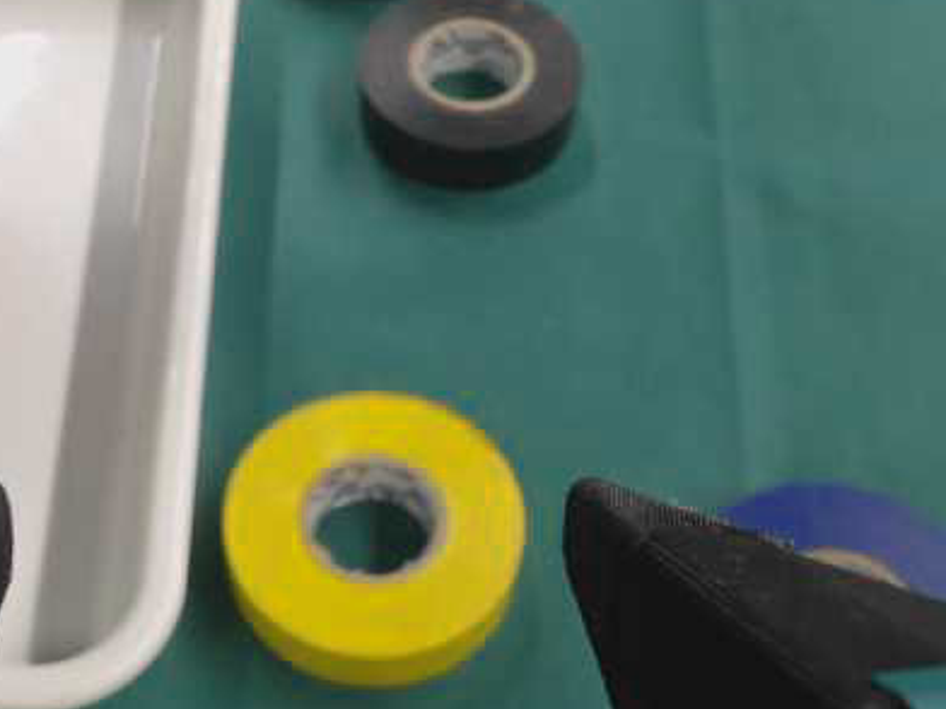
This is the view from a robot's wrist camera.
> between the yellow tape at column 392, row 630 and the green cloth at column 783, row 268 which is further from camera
the green cloth
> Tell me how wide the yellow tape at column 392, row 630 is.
73 millimetres
